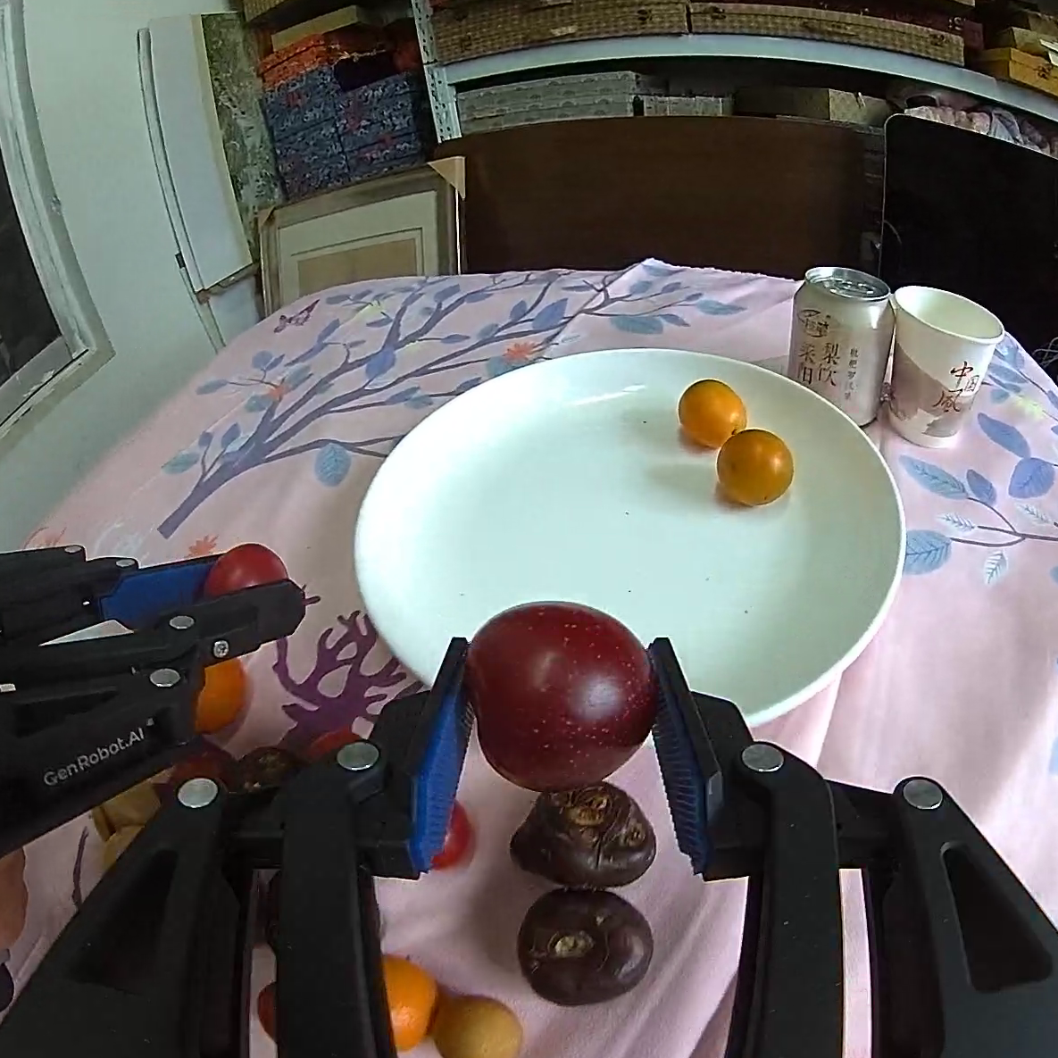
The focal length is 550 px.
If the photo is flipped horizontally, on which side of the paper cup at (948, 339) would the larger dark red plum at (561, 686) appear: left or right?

Right.

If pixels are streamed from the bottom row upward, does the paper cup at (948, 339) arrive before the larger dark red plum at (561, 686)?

No.

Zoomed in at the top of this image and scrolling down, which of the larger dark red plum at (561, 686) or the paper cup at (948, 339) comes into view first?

The paper cup.

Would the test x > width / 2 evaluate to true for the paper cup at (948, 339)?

Yes.

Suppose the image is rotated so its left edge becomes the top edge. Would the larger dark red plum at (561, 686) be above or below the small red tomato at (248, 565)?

Below.

